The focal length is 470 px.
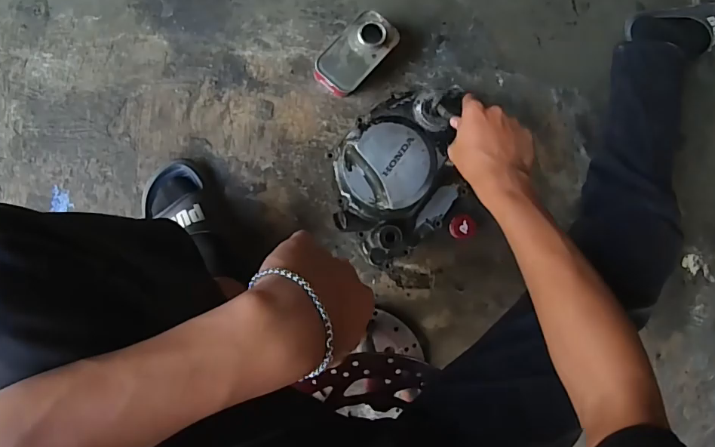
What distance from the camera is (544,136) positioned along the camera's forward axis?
70.4 cm

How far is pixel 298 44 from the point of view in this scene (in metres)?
0.636

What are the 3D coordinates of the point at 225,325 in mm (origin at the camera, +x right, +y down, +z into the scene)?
(-68, 52, 228)

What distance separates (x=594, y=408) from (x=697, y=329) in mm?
747

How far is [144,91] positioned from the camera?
61.5 centimetres

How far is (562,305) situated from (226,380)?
0.271m

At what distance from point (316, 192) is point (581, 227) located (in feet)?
1.199

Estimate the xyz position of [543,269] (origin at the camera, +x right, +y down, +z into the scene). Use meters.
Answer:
(0.159, 0.037, 0.373)

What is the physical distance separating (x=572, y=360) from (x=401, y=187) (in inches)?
12.90

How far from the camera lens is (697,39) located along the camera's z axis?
605 millimetres

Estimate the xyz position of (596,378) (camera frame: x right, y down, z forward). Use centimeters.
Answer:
(18.4, 11.5, 30.7)

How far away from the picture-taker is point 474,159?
0.462 meters

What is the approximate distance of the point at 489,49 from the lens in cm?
67.4

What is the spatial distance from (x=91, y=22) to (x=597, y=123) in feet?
2.747

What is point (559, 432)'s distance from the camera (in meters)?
0.434

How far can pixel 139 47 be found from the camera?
23.73 inches

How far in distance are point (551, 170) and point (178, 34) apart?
2.016 ft

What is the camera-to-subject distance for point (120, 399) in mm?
198
